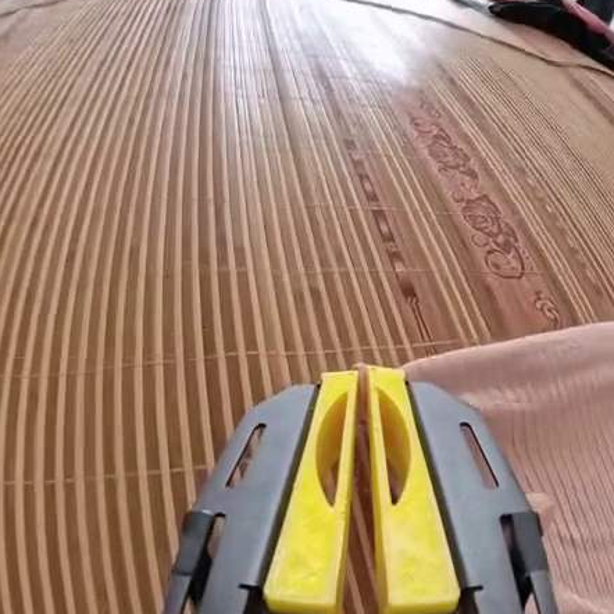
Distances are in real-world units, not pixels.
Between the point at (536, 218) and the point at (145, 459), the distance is 45.8 centimeters.
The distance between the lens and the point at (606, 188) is 51.7 centimeters.
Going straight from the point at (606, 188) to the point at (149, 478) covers 72.1 centimeters.
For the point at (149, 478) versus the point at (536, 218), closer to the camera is the point at (149, 478).
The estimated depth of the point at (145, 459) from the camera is 21.0 centimeters.
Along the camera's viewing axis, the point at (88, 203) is 31.6 centimeters out.
